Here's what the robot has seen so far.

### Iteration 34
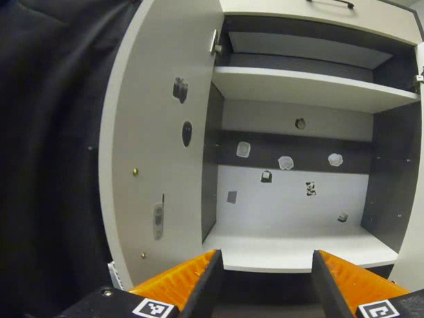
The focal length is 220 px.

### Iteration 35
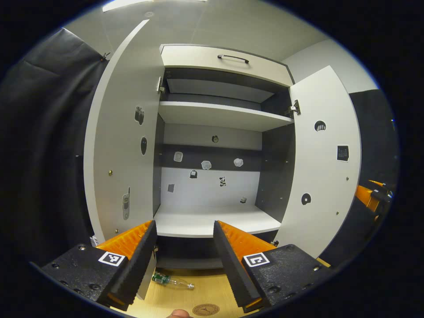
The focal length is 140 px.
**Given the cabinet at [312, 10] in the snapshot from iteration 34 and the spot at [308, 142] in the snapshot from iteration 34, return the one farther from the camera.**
spot at [308, 142] in the snapshot from iteration 34

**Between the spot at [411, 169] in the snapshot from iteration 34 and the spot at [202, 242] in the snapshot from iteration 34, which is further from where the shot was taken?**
spot at [202, 242] in the snapshot from iteration 34

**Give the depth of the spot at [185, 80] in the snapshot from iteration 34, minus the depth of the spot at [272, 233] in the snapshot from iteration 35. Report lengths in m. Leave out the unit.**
-0.16

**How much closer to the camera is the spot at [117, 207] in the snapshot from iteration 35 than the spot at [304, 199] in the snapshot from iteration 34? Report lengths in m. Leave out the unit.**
0.46

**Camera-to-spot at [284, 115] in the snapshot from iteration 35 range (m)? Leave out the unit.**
0.48

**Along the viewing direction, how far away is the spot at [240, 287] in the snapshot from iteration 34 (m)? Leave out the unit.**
0.52

